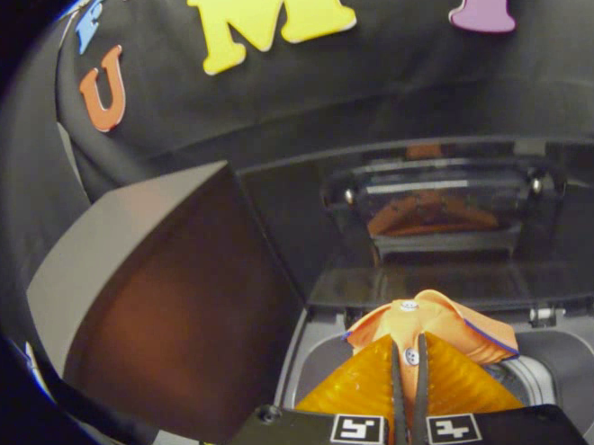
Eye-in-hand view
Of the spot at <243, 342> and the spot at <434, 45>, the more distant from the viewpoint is the spot at <434, 45>.
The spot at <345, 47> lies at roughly 48.0 cm from the camera.
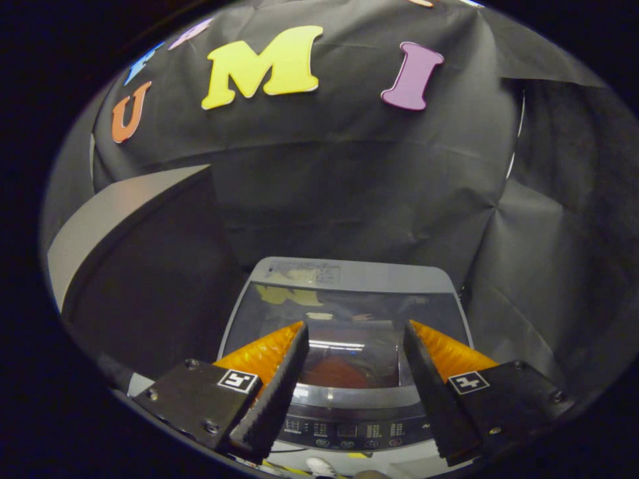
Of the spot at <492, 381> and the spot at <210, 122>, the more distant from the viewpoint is the spot at <210, 122>.
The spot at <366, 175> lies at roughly 38.1 cm from the camera.
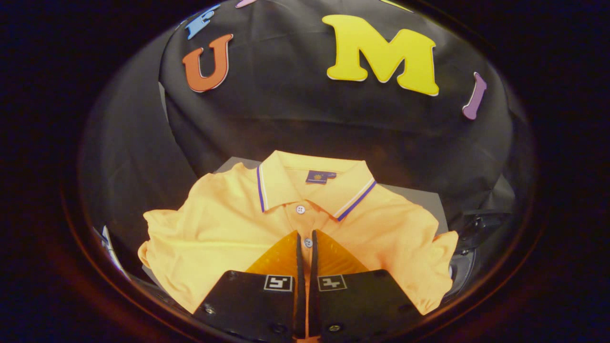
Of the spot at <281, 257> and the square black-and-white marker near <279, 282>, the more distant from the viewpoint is the spot at <281, 257>.
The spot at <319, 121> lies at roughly 50.7 cm from the camera.
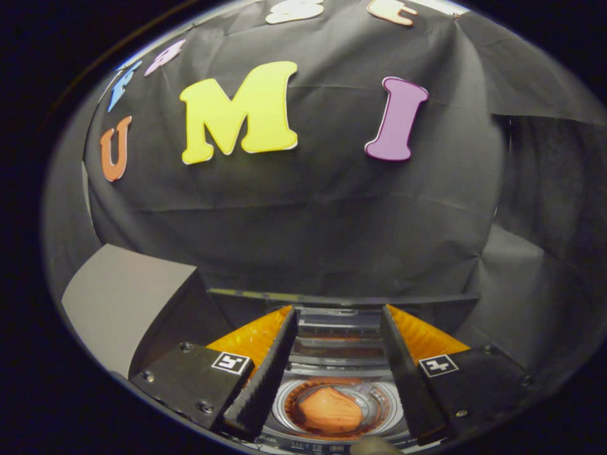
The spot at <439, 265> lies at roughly 55.5 cm from the camera.
